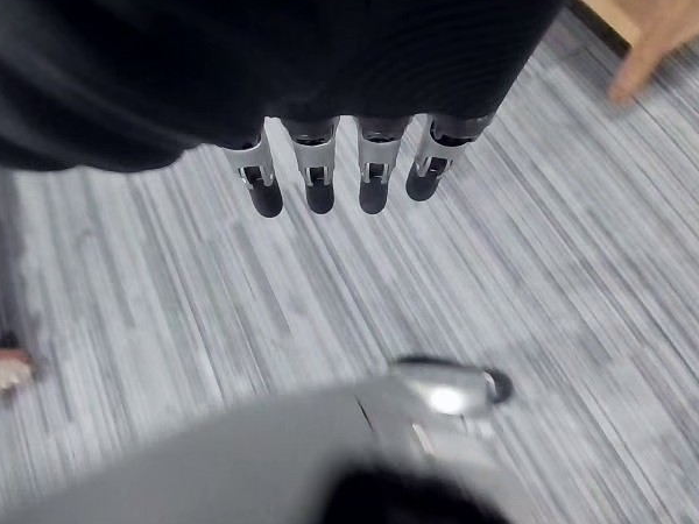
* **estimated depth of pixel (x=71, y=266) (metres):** 1.19
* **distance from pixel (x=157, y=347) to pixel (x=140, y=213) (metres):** 0.43
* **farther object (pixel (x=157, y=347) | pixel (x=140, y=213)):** pixel (x=140, y=213)
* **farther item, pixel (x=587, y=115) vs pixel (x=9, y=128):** pixel (x=587, y=115)
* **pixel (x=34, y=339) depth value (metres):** 0.99
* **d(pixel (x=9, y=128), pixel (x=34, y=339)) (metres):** 1.25
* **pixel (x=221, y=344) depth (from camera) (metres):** 0.82
